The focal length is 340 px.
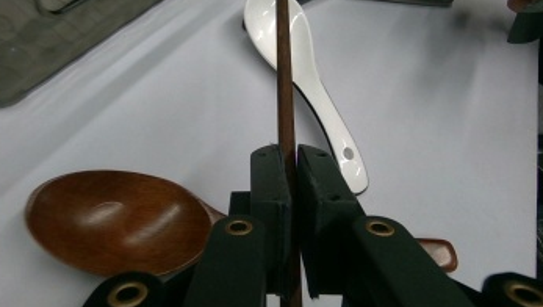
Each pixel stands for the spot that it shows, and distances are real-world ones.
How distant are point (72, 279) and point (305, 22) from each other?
0.597ft

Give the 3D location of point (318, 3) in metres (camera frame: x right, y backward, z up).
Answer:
(0.035, -0.252, 0.111)

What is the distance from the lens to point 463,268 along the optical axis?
0.171m

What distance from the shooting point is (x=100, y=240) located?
12.0 cm

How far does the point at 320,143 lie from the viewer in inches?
7.32

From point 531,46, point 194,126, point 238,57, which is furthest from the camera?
point 531,46

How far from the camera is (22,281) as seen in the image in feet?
0.386

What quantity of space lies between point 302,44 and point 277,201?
0.499ft

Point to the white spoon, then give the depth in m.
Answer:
(310,82), 0.190 m

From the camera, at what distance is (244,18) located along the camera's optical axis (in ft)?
0.644

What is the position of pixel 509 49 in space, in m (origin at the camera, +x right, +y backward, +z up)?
(0.200, -0.291, 0.088)

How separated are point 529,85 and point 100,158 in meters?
0.307

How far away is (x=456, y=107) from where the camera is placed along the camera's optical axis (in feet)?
0.765

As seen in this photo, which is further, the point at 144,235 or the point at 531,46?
the point at 531,46

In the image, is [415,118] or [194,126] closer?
[194,126]

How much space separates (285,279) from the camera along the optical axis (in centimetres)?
7.8

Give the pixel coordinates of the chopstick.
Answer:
(285, 82)

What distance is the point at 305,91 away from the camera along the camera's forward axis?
185 mm

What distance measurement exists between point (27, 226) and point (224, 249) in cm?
9.0
